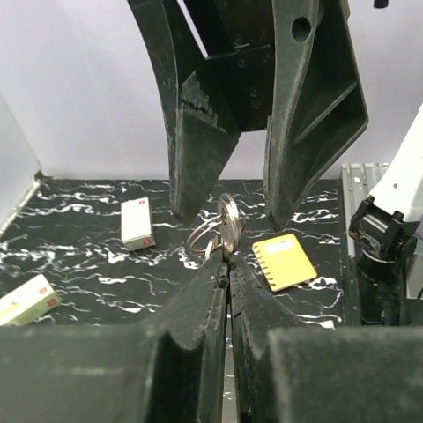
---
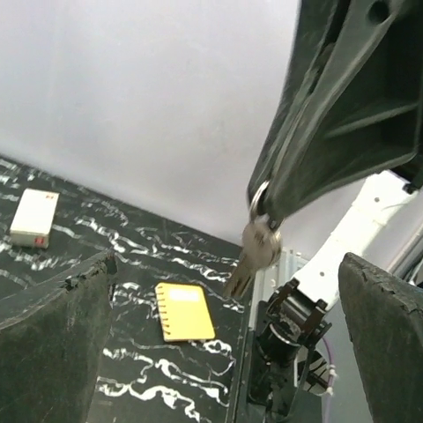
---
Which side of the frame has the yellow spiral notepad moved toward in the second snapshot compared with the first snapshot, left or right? left
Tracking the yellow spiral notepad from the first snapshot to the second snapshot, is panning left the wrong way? no
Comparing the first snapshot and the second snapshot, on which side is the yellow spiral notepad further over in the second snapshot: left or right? left
